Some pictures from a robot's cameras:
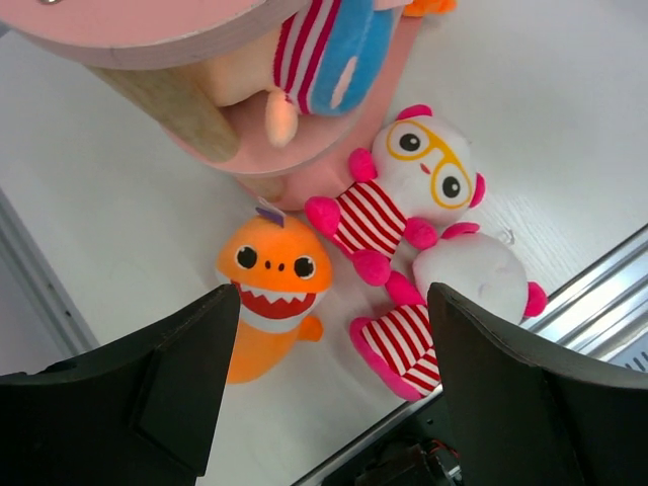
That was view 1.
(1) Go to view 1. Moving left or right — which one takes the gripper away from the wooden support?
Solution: right
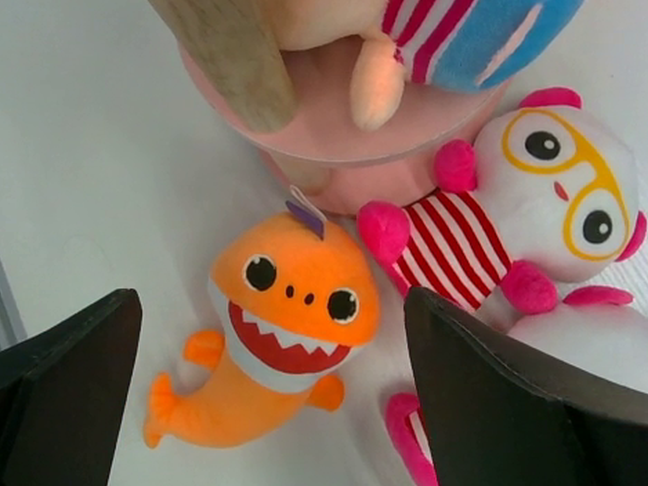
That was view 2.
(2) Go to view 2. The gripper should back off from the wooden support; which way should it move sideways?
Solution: right
